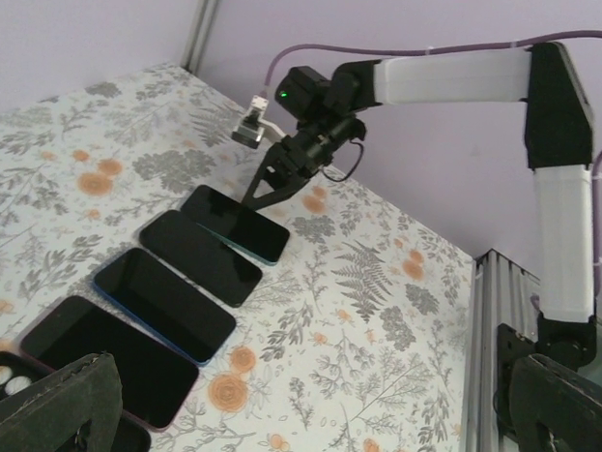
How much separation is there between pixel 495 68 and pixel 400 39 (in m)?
0.31

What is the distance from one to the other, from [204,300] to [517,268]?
0.66m

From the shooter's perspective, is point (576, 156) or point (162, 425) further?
point (576, 156)

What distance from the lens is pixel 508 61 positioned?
0.44 metres

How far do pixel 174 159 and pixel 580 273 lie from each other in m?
0.55

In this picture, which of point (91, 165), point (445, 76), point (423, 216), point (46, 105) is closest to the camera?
point (445, 76)

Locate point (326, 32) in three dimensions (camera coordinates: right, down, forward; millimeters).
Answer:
(45, -348, 750)

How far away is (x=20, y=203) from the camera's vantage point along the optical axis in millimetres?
460

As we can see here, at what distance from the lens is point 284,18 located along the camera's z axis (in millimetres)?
763

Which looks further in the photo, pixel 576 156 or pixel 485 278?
pixel 485 278

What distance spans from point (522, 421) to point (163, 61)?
2.813 feet

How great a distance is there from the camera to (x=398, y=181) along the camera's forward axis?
2.757ft

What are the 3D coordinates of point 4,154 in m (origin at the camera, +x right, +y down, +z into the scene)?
(-0.350, -0.084, 0.495)

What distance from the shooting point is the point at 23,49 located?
514 millimetres

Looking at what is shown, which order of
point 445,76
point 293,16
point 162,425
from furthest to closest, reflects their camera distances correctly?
1. point 293,16
2. point 445,76
3. point 162,425

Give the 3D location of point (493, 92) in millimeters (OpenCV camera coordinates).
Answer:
(213, -147, 456)

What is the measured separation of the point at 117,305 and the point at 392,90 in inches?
15.65

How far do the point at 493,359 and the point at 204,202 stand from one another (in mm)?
479

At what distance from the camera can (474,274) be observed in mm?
774

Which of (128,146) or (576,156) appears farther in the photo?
(128,146)

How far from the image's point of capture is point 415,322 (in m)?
0.60

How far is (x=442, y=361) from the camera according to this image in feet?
1.86

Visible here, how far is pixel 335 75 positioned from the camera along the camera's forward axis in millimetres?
542
